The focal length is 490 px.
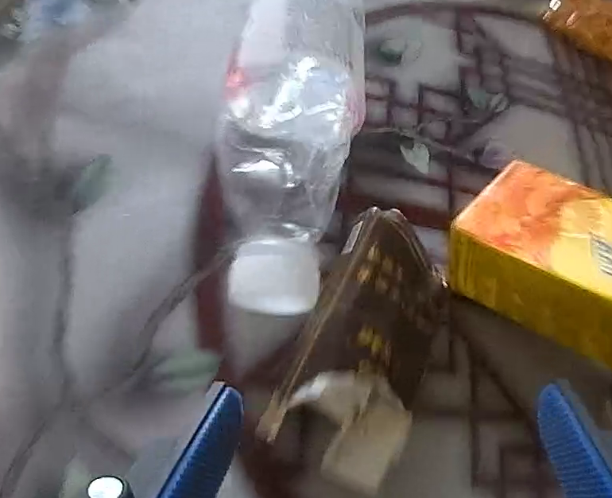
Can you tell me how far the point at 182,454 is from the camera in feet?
0.294

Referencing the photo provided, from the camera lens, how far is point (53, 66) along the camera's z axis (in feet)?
0.769

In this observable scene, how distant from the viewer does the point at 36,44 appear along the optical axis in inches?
9.50

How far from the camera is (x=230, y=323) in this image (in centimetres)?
18.4

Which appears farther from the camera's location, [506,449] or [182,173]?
[182,173]

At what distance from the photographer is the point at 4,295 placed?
0.576 ft

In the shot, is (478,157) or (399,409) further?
(478,157)

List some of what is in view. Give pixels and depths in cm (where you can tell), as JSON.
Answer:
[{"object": "crushed clear bottle", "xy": [294, 104]}, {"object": "torn brown carton", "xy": [373, 303], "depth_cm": 15.8}]

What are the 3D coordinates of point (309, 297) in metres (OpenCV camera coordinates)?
(0.001, 0.017, 0.172)

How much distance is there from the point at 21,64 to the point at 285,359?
223 mm

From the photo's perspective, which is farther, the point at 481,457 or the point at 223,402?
the point at 481,457

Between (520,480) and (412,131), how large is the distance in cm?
17.4

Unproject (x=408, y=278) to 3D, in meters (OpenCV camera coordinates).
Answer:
(0.036, 0.010, 0.168)

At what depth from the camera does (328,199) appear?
180mm

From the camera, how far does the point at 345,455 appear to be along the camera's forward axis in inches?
6.50

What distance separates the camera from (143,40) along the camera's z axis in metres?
0.250

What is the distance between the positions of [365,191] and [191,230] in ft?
0.260

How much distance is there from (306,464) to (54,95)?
21.4 cm
